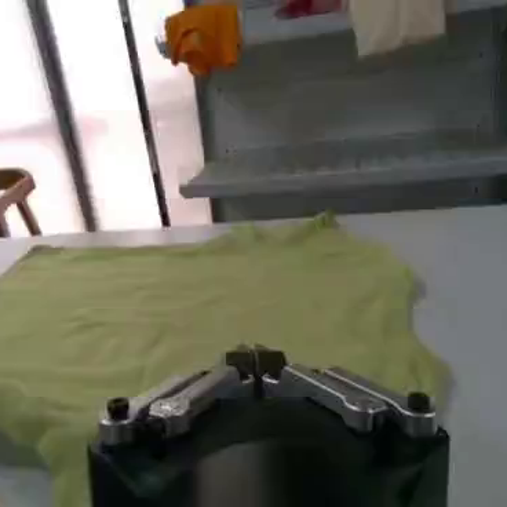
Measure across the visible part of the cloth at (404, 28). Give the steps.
True size ≈ 19.0 cm
Edges: (354, 28), (444, 28)
Size in pixels = 444 - 354 = 90 px
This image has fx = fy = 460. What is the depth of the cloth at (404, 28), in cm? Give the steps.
Depth = focal length * true size / size in pixels = 460 * 19.0 / 90 = 97.1 cm
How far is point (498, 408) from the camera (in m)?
0.27
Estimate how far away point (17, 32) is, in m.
1.82
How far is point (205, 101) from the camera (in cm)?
150.6
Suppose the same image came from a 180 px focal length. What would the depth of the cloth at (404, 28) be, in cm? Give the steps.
Depth = focal length * true size / size in pixels = 180 * 19.0 / 90 = 38.0 cm
